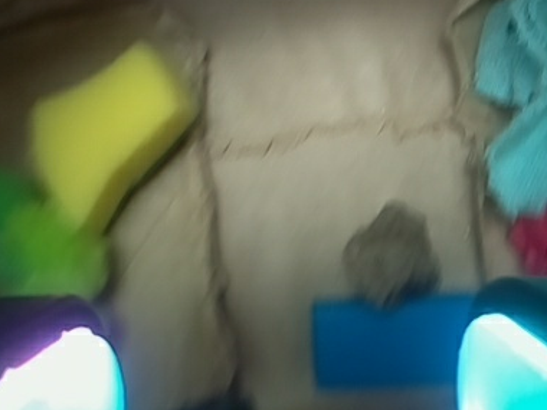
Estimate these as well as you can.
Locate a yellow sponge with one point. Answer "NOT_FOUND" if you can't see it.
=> <107, 130>
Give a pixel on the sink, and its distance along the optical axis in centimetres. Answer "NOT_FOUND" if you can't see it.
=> NOT_FOUND
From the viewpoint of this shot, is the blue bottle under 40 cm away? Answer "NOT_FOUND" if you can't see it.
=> NOT_FOUND
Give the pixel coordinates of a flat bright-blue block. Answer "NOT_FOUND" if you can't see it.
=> <390, 341>
